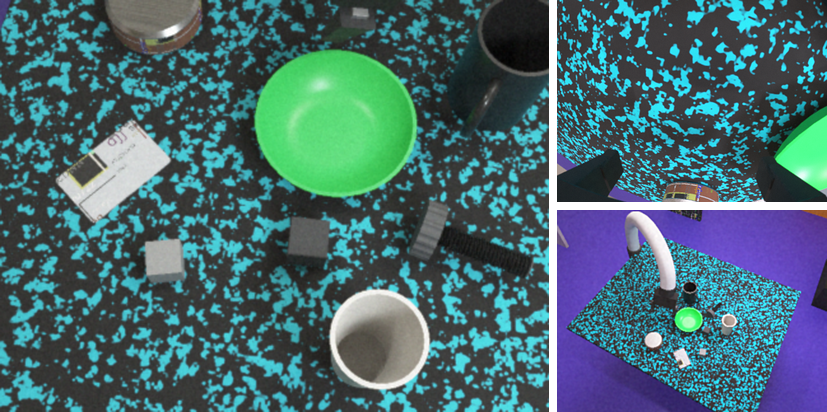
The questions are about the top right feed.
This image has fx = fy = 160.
The distance separating the can near column 690, row 192 and the surface at column 806, row 28 is roughly 21.6 centimeters.
The vector from the surface at column 778, row 37 to the surface at column 762, row 25 has a length of 1.4 centimeters.
Straight-line distance, the surface at column 684, row 78 to the surface at column 618, row 51: 5.8 centimeters.
